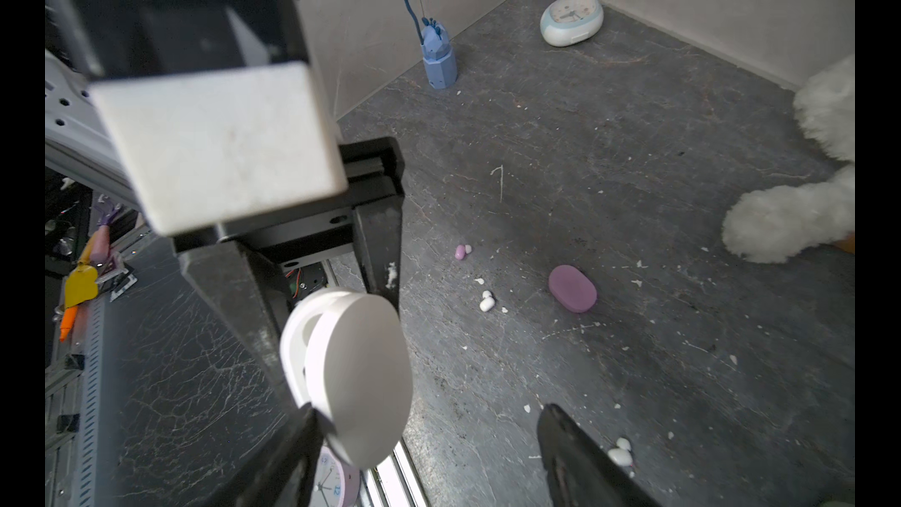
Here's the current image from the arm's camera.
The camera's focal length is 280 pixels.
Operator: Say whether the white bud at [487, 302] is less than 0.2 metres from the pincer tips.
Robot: no
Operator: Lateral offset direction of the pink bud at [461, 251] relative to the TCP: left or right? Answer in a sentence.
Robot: I'd say right.
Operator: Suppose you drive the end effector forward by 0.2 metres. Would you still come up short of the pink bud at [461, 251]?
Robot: yes
